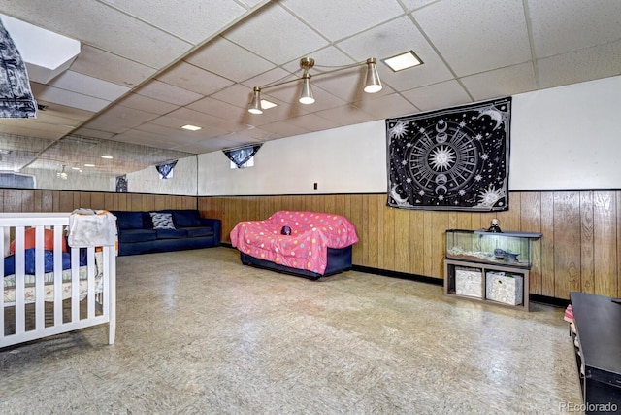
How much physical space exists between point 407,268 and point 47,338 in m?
3.92

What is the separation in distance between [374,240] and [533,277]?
1985 millimetres

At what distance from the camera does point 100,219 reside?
2123 millimetres

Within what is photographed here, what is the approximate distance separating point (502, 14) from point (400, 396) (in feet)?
8.15

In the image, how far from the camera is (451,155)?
3.82 meters

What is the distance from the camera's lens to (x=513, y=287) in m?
3.09

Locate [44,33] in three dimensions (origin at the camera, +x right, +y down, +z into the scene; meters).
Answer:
(-1.91, -1.25, 2.16)

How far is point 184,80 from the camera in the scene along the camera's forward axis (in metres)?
3.14

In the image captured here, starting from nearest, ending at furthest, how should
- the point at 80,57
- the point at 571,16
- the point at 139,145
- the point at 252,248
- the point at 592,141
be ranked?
the point at 571,16 < the point at 80,57 < the point at 592,141 < the point at 252,248 < the point at 139,145

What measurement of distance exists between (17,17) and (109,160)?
502 cm

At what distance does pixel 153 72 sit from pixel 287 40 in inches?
53.4

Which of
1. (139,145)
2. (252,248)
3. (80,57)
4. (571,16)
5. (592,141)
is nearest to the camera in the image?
(571,16)

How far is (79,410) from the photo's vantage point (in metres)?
1.52

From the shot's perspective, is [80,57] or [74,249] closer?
[74,249]

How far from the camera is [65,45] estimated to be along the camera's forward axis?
2291 mm

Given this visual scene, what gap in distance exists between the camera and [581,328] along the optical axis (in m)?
1.67

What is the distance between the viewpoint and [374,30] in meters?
2.23

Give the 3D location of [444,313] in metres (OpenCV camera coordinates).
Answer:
(1.31, 1.03, 2.93)

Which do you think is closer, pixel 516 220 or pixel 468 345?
pixel 468 345

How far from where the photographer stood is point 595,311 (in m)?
1.92

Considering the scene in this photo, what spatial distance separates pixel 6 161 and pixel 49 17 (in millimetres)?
5013

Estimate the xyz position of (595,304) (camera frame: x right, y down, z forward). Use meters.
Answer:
(1.93, 0.66, 2.05)
